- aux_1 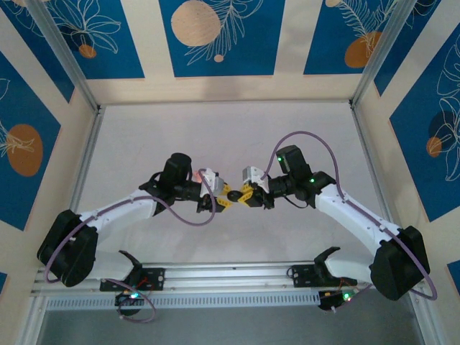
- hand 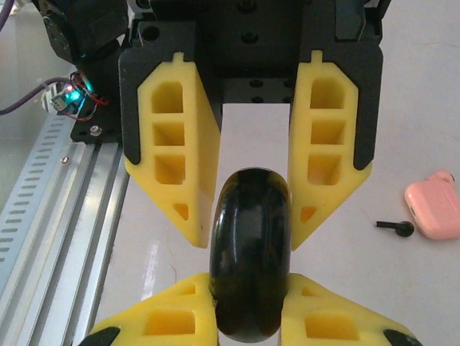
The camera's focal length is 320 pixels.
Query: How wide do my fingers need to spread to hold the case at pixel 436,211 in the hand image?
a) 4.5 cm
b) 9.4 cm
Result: a) 4.5 cm
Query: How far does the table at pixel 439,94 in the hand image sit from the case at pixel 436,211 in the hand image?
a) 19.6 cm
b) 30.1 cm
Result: a) 19.6 cm
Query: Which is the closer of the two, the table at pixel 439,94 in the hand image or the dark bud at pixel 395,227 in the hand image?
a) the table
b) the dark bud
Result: b) the dark bud
